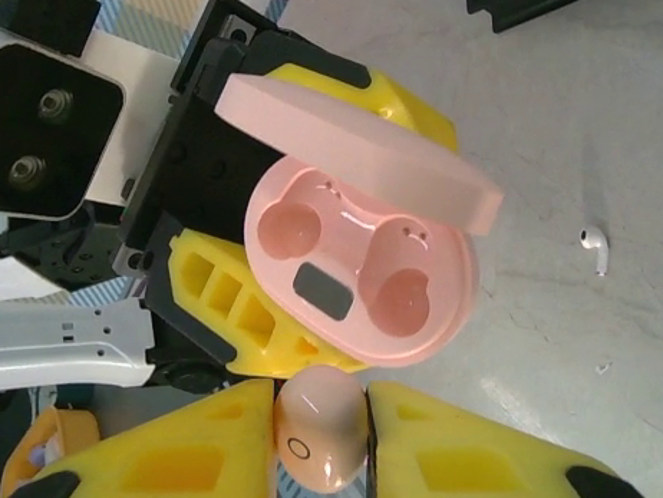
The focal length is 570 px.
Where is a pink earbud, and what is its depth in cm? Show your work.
Pixel: (320, 408)
Opposite edges: (321, 366), (321, 492)
Span in the image = 492 - 366 = 126 px
Physical span ≈ 1.9 cm
Depth = focal length × physical span / span in the image = 570 × 1.9 / 126 = 8.6 cm
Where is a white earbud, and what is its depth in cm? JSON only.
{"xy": [591, 236], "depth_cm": 36.3}
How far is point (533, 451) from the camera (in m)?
0.067
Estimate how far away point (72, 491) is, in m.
0.060
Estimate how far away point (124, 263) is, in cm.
17.0
